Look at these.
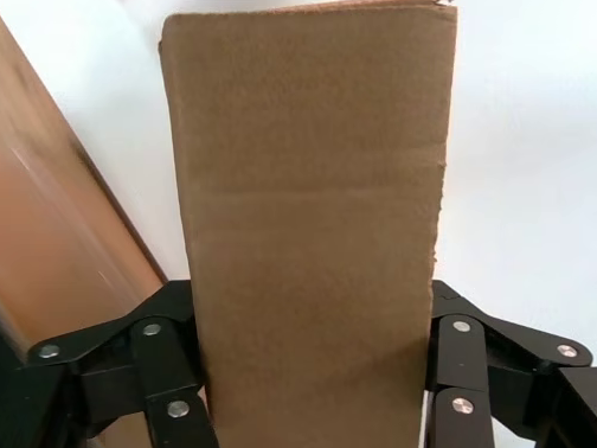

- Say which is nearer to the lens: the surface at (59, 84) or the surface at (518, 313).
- The surface at (59, 84)
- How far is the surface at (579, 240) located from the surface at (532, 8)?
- 18.9 centimetres
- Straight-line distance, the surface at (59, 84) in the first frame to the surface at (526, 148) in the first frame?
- 36.5 centimetres
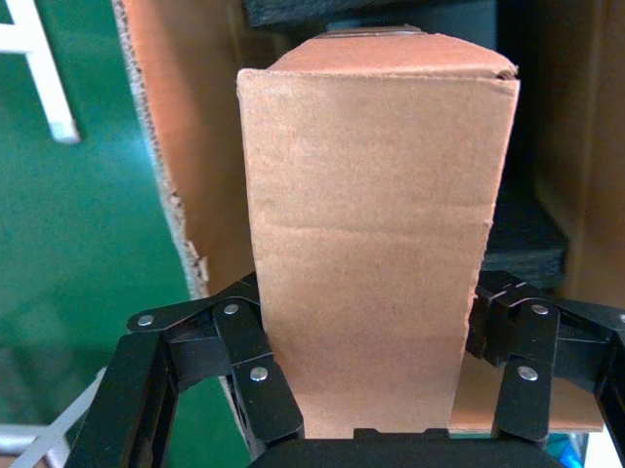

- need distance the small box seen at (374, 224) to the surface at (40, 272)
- 154.9 centimetres
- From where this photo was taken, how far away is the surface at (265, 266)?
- 10.9 centimetres
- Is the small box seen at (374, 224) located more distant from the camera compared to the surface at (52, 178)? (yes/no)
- No
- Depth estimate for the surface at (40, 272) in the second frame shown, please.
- 138.3 centimetres
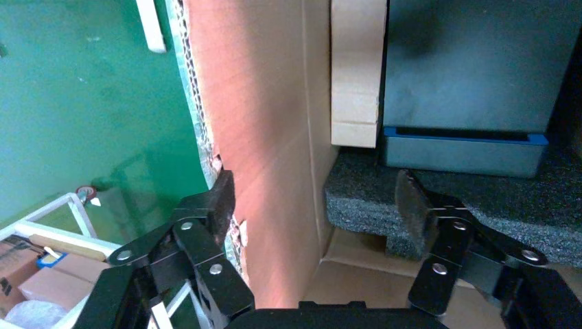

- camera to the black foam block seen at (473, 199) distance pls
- 29.2 centimetres
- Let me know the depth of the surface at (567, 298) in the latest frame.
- 8.1 centimetres
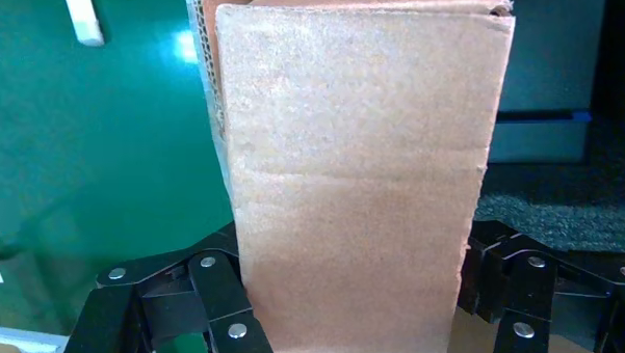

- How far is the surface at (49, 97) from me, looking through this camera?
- 123.7 centimetres
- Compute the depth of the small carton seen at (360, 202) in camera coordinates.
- 10.4 centimetres
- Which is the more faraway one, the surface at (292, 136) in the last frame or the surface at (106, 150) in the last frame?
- The surface at (106, 150) in the last frame
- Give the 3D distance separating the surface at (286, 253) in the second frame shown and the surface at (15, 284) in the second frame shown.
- 163.2 centimetres
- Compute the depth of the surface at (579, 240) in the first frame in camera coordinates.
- 44.4 centimetres
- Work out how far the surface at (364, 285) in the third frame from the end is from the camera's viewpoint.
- 10.9 centimetres
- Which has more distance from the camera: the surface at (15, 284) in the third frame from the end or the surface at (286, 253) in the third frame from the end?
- The surface at (15, 284) in the third frame from the end
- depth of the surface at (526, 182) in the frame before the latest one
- 30.3 centimetres
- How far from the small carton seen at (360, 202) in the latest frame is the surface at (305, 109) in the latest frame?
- 2.5 centimetres
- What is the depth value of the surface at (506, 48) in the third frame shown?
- 27.6 centimetres
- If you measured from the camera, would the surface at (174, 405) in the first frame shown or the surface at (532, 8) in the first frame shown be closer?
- The surface at (174, 405) in the first frame shown
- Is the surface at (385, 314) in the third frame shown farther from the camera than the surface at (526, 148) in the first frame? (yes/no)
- No
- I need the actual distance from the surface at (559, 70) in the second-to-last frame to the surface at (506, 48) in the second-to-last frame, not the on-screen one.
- 5.3 centimetres
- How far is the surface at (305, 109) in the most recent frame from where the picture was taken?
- 9.5 centimetres
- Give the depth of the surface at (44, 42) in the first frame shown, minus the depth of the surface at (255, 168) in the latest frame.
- 26.9 centimetres
